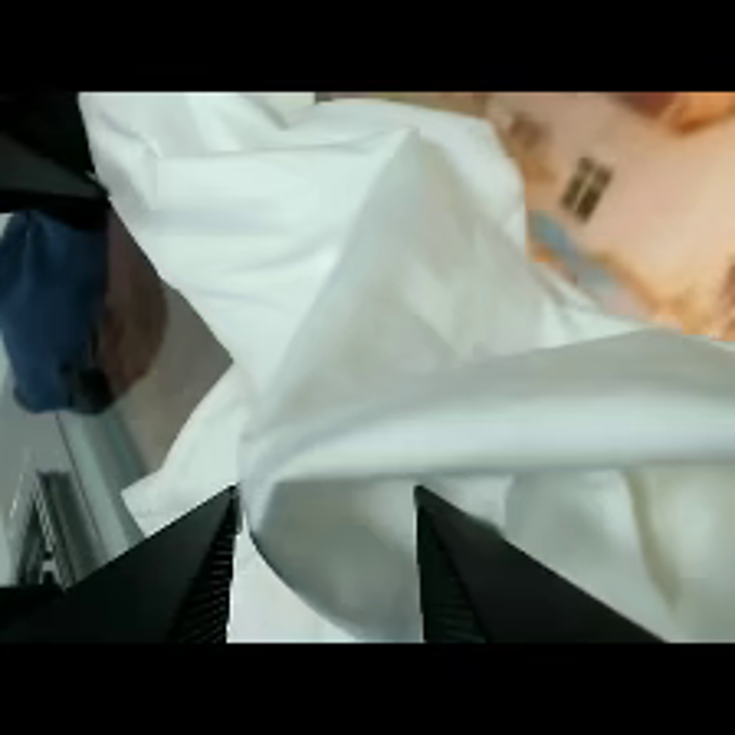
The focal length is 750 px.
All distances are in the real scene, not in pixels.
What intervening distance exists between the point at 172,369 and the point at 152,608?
1.712 feet

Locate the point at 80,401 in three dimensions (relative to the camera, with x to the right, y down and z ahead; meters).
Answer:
(-0.235, -0.006, 0.741)

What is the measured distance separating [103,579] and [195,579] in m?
0.019

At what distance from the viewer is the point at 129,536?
24.50 inches

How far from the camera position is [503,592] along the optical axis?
5.40 inches

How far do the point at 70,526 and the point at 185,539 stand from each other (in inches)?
23.65

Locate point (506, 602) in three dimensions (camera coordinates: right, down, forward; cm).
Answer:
(3.3, 3.4, 13.4)

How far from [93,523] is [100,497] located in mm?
27

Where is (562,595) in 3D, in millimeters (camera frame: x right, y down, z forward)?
(44, 34, 135)

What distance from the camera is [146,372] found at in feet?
2.253

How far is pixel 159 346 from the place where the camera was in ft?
2.190

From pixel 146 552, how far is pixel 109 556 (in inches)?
20.89

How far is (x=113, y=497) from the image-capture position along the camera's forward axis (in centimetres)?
66.3

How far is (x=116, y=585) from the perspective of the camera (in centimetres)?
13.7

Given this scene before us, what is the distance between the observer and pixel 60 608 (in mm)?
128

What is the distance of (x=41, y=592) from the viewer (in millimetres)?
684

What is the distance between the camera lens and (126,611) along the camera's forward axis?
12.8cm
